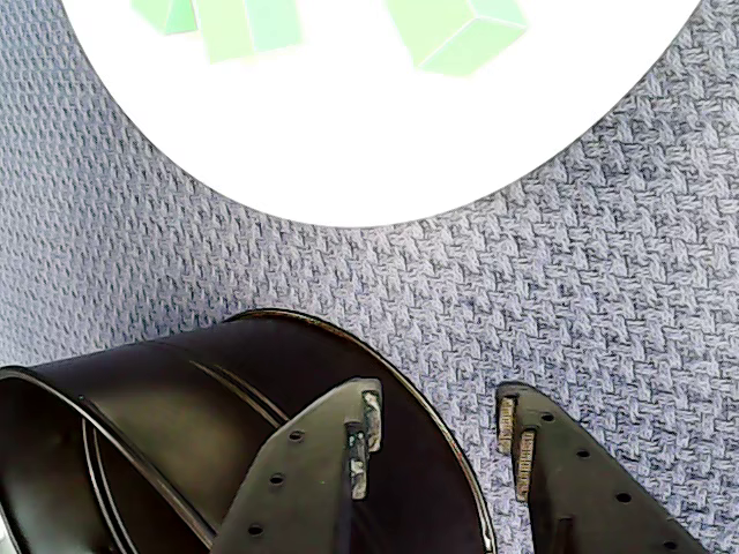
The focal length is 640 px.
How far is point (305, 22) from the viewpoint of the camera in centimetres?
19.2

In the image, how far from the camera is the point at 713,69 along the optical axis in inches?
5.53

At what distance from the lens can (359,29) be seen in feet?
0.594

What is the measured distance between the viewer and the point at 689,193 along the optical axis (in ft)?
0.496

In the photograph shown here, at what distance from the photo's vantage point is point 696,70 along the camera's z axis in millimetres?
142

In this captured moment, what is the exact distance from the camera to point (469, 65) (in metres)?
0.163

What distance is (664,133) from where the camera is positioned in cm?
15.1

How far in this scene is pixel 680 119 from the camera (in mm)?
148
